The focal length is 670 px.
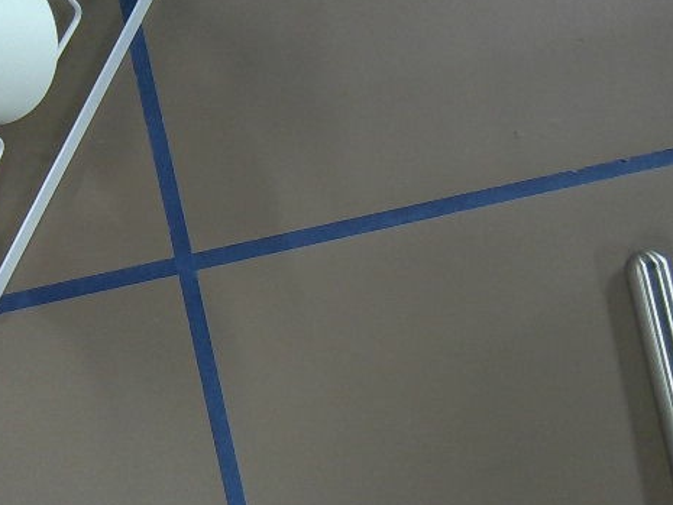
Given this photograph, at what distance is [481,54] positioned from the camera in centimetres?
40.3

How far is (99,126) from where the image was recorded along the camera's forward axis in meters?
0.388

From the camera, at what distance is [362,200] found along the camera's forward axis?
1.281ft

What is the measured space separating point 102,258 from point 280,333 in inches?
4.26

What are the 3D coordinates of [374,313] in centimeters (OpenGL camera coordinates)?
(2.2, -3.5, -38.4)

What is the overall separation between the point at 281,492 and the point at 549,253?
205 mm

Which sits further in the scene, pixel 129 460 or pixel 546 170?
pixel 546 170

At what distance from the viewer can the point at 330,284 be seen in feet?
1.262

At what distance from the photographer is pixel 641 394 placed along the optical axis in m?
0.385

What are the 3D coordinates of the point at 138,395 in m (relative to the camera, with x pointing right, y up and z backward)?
(-0.110, -0.079, -0.373)

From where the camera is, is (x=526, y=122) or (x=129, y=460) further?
(x=526, y=122)

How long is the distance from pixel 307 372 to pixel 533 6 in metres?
0.256

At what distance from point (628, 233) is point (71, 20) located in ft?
1.136

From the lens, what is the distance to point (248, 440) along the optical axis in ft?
1.224

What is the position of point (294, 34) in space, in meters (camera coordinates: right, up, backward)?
(-0.024, 0.128, -0.399)

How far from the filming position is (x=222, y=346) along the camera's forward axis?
0.378 m

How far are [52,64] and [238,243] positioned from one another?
13.3cm

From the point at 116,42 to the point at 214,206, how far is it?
0.359 feet

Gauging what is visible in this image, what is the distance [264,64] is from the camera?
1.300ft

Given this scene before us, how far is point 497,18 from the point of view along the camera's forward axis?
0.406 m
